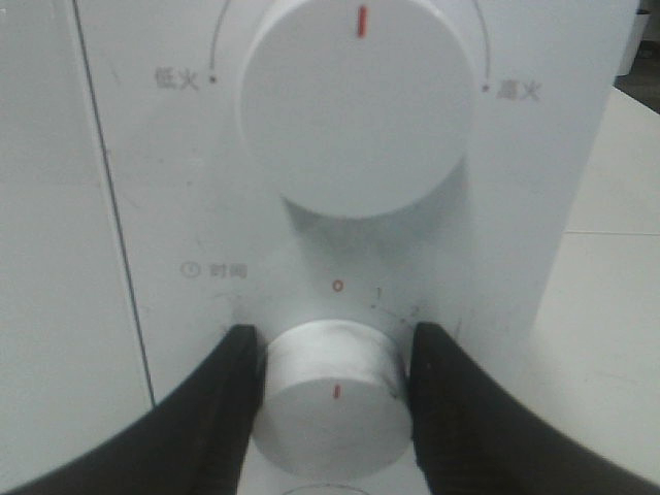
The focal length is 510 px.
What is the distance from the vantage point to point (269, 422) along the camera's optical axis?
114 mm

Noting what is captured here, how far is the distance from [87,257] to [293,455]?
0.064m

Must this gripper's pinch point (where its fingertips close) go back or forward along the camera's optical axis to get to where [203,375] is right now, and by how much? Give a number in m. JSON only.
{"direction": "back", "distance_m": 0.030}

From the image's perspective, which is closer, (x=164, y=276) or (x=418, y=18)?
(x=418, y=18)

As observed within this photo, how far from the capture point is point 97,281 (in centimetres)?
11.6

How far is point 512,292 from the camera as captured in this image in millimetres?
117

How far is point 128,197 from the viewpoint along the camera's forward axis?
105 millimetres

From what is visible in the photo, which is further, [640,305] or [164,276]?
[640,305]

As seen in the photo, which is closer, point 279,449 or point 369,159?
point 369,159

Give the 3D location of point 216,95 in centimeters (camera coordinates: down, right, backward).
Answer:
(-2.4, -2.1, -9.4)

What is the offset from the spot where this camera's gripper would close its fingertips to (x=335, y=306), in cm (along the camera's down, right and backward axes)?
(-1.3, 0.1, 0.2)

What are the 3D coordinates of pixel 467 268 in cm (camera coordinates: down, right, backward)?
(0.9, 3.0, -11.4)

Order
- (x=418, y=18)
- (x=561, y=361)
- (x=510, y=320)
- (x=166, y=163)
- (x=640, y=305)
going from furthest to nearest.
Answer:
(x=640, y=305)
(x=561, y=361)
(x=510, y=320)
(x=166, y=163)
(x=418, y=18)

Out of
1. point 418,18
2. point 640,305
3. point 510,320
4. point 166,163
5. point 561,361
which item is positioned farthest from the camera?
point 640,305

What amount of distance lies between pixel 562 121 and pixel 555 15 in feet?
0.063

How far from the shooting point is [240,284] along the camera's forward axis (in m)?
0.115

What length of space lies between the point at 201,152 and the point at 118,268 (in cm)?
3.5

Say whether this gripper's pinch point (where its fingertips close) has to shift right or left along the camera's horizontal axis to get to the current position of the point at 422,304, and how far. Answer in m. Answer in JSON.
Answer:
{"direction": "right", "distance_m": 0.021}

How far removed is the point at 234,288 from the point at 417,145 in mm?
56

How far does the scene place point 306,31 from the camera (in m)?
0.073

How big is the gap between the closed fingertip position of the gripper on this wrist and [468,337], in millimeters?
34

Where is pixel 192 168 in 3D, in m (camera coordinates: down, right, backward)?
(-0.012, -0.027, -0.101)

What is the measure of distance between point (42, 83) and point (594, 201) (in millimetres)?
479

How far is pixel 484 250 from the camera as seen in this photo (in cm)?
11.1

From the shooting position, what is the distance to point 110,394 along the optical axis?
13.4 centimetres

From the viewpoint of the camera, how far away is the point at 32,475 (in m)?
0.152
